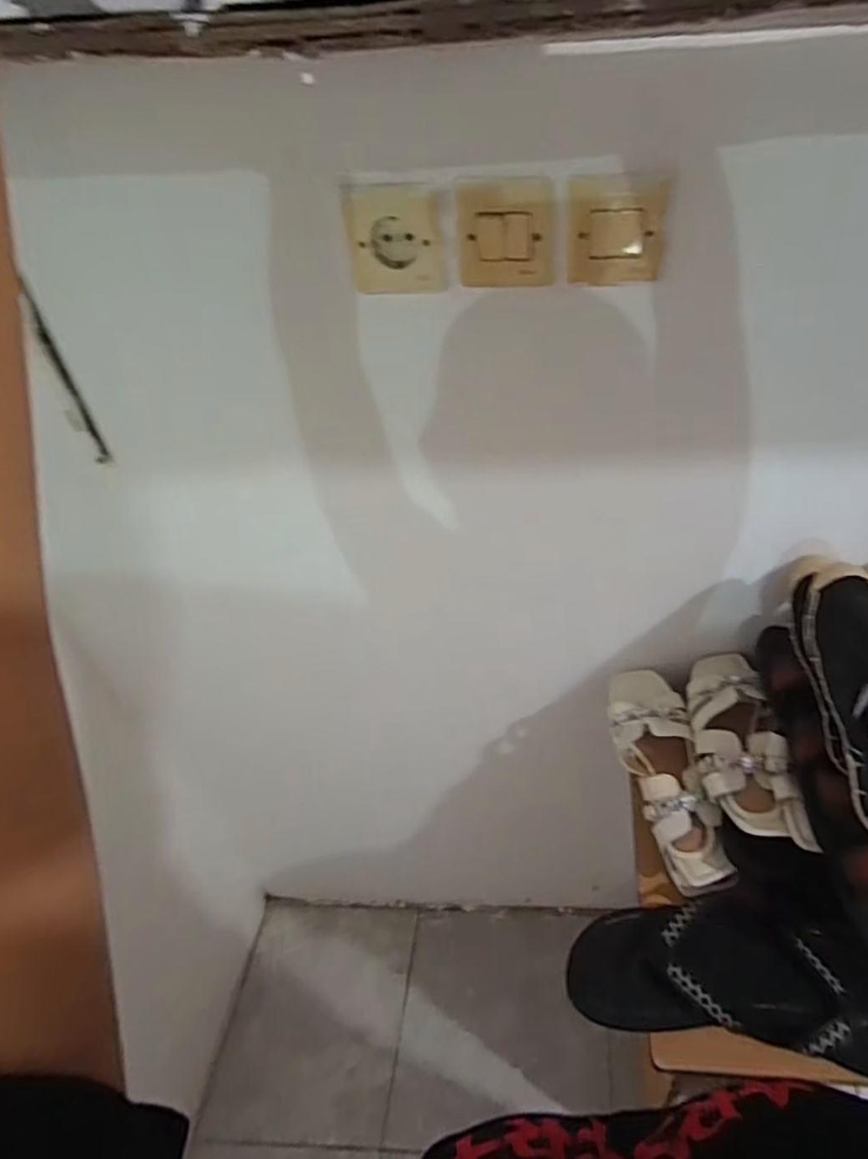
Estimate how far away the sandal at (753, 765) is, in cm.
72.4
